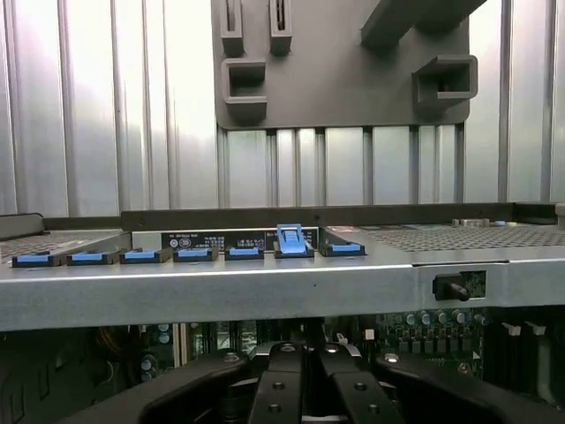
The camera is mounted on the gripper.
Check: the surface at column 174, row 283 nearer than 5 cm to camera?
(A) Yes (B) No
(B) No
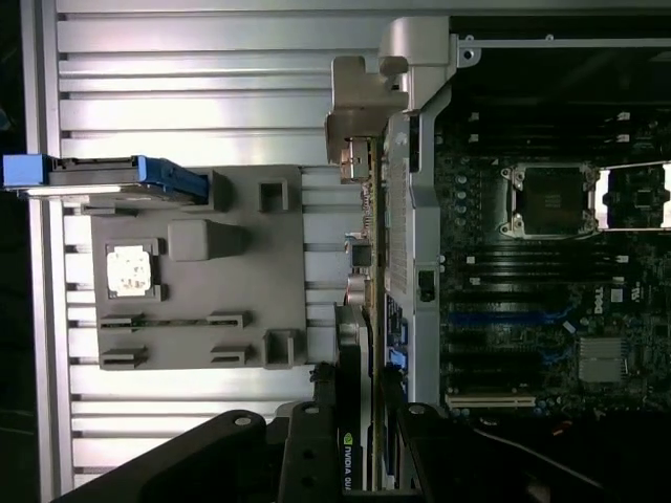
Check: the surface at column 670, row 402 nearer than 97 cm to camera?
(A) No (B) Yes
(B) Yes
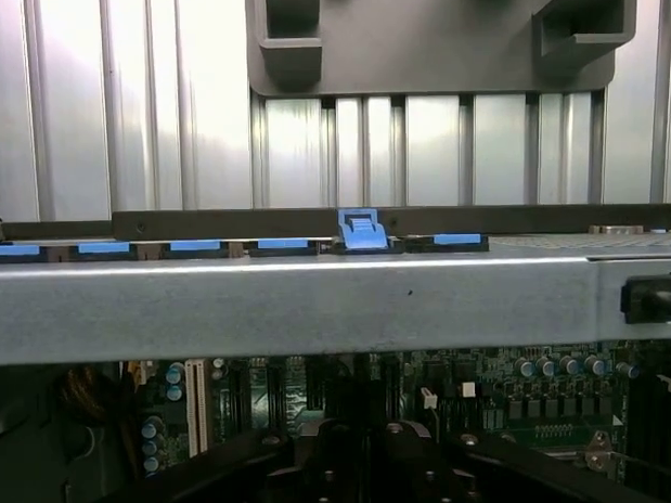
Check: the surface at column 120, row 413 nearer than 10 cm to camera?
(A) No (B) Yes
(A) No
